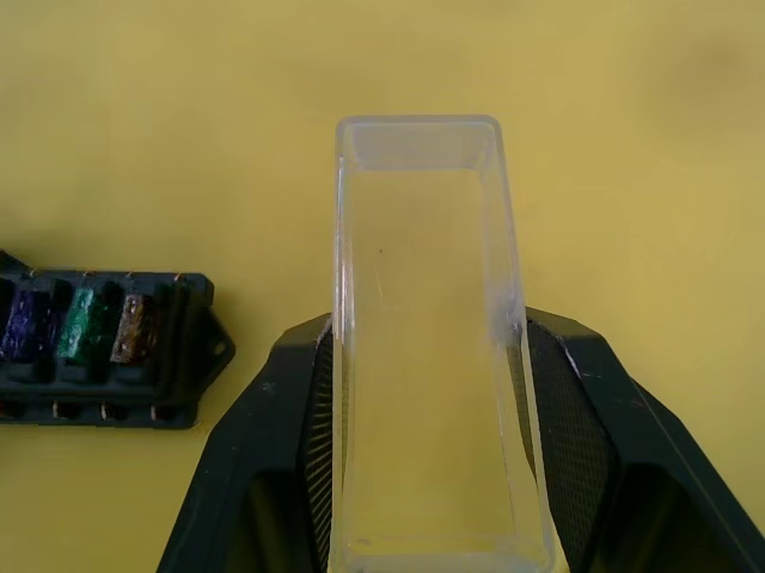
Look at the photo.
(1) Along whichever side is longest, how long is the green fuse @ (80, 334) (inches)?
Solution: 0.8 in
(2) Estimate the distance from the camera to the green fuse @ (80, 334). (in inches)
Solution: 5.2 in
